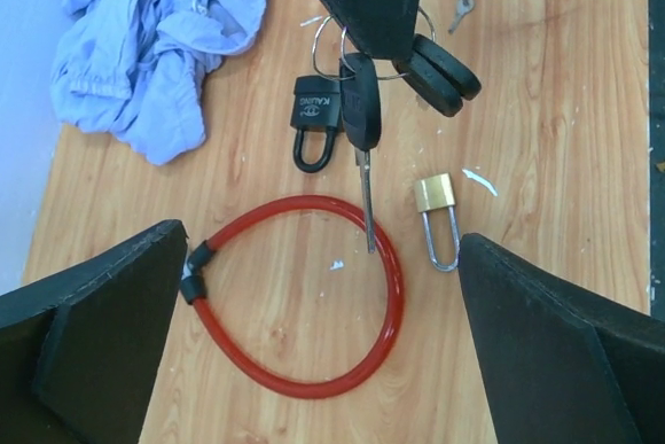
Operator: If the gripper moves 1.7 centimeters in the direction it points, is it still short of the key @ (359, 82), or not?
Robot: yes
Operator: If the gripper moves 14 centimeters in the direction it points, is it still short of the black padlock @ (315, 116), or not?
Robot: yes
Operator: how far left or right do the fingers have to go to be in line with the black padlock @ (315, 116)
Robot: left 0.010 meters
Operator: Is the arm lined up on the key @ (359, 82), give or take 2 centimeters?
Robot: no
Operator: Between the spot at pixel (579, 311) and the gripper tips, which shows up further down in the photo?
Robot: the spot at pixel (579, 311)
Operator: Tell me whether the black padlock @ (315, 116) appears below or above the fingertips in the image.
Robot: above
